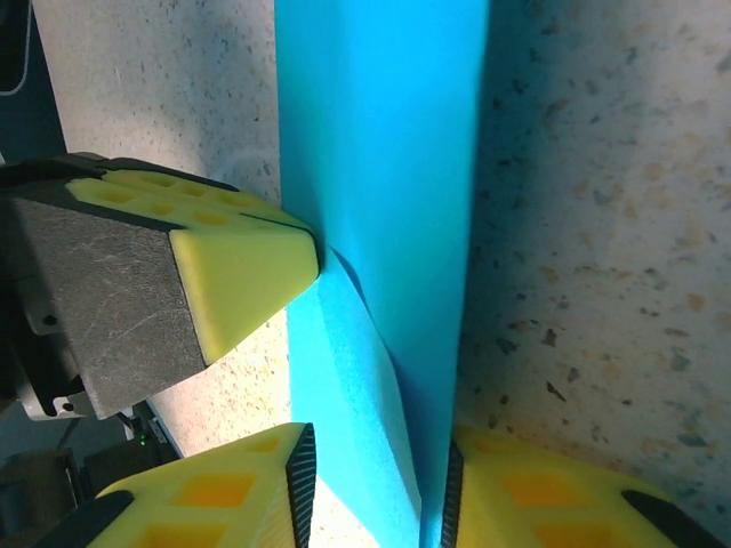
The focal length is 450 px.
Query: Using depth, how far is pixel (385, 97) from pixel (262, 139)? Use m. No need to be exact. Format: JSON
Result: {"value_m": 0.07}
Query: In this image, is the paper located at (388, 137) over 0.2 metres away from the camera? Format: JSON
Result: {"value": false}
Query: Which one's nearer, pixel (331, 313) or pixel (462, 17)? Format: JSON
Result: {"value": "pixel (462, 17)"}
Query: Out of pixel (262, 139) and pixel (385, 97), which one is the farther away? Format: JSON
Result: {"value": "pixel (262, 139)"}
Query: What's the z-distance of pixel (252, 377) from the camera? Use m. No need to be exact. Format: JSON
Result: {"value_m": 0.20}
